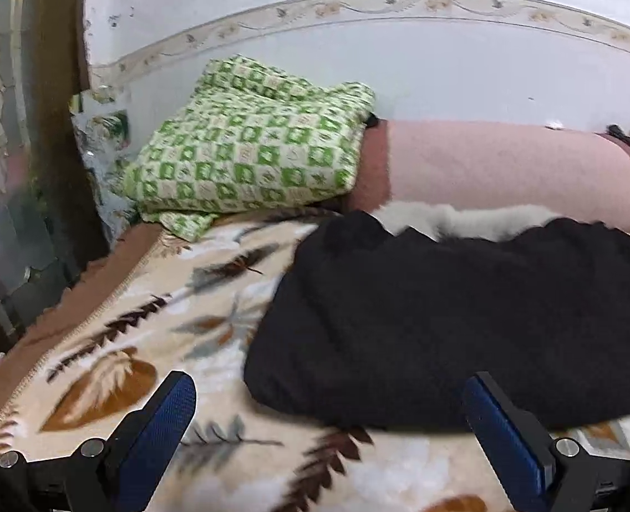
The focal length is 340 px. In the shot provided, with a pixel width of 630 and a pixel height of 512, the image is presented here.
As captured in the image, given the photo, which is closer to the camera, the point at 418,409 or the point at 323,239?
the point at 418,409

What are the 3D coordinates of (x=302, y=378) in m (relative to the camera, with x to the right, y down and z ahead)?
(-0.010, 0.092, 0.246)

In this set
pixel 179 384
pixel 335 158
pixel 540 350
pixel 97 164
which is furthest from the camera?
pixel 97 164

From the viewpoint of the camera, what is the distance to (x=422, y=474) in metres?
0.22

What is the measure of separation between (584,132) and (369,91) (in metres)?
0.61

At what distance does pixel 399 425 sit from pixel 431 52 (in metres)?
0.89

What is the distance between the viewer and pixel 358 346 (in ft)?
0.80

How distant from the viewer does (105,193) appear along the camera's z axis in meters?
0.88

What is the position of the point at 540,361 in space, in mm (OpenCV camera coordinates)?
(168, 77, 205)

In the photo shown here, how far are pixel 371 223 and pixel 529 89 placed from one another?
0.77 metres

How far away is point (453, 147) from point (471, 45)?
384 millimetres

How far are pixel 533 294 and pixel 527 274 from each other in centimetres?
2.7

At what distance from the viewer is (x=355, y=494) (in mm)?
207

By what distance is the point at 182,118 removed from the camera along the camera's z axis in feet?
2.41

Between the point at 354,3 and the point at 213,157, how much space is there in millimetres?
593

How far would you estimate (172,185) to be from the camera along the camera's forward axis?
662mm

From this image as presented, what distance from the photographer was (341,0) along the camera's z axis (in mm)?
745

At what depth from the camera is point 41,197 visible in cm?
78.0

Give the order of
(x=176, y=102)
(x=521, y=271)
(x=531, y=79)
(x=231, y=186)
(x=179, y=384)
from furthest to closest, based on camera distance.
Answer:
(x=176, y=102), (x=531, y=79), (x=231, y=186), (x=521, y=271), (x=179, y=384)

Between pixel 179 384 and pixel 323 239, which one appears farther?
pixel 323 239

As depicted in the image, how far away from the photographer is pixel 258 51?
2.786 feet

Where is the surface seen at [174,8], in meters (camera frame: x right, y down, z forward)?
(-0.462, -0.809, 0.823)
